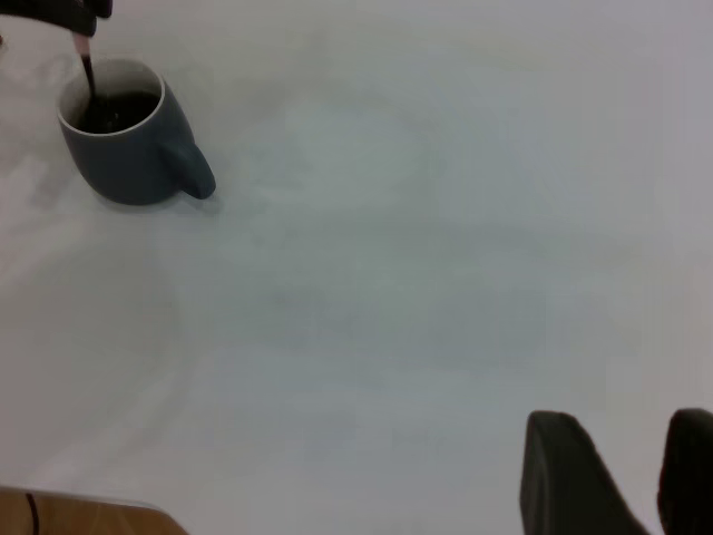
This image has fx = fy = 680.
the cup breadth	3.7 inches
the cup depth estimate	20.5 inches
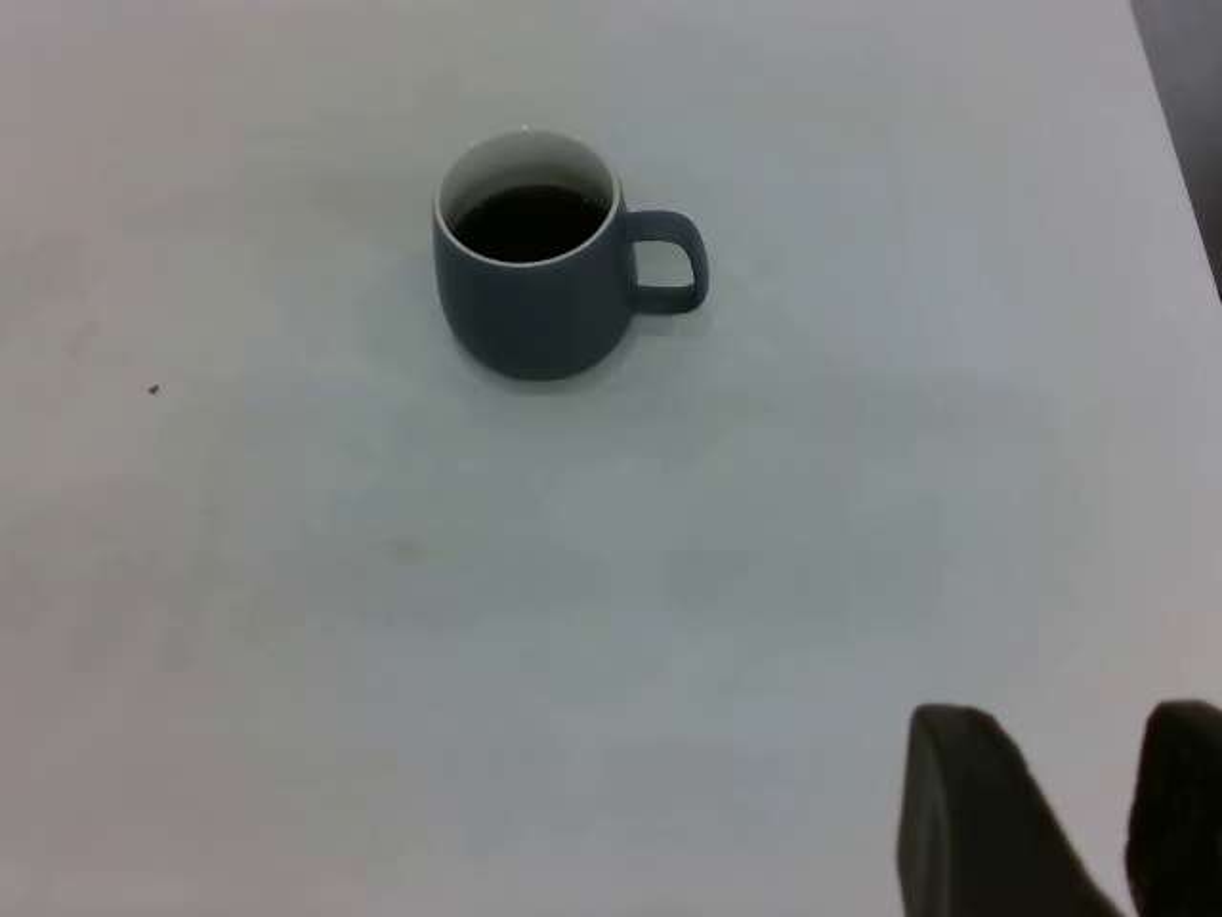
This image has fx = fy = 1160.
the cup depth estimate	19.5 inches
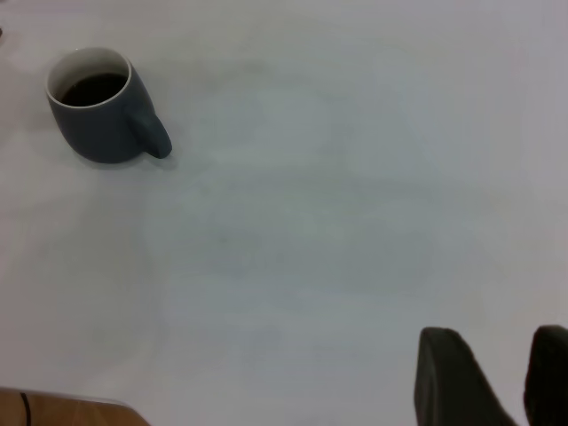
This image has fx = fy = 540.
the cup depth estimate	19.9 inches
